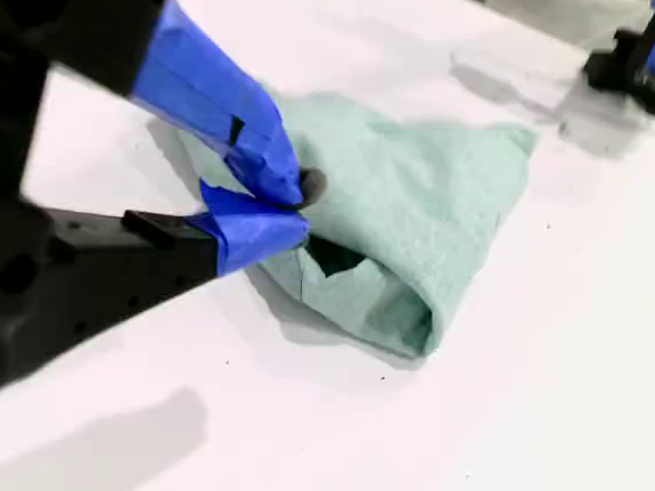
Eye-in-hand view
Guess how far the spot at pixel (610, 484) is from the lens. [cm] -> ~14.3cm
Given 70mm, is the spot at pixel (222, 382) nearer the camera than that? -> No
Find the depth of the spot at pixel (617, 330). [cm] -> ~18.7cm
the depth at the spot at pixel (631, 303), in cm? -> ~20.0cm
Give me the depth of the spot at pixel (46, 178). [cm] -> ~20.2cm
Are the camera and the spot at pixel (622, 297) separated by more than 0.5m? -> No
